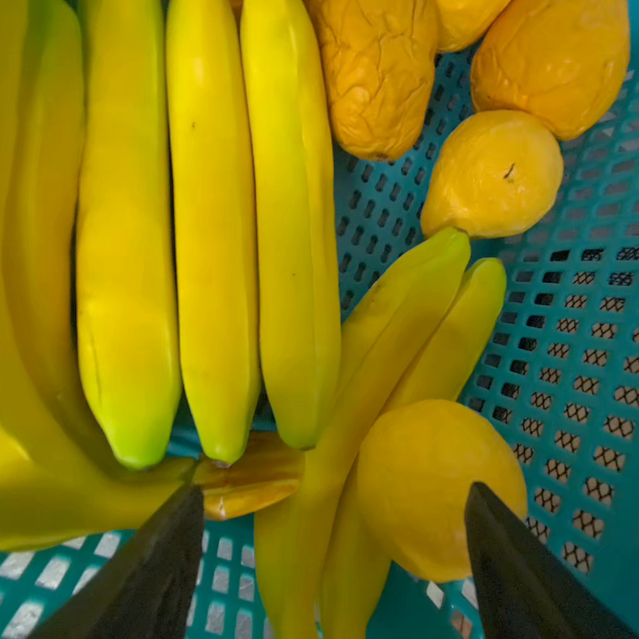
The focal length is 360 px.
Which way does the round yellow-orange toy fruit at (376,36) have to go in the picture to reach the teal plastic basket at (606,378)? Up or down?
Down
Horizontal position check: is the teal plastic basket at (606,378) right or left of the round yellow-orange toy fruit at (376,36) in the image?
Right
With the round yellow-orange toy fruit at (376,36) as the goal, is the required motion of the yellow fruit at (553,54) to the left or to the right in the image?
Left
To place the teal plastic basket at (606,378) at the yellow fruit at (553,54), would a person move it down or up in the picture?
Up
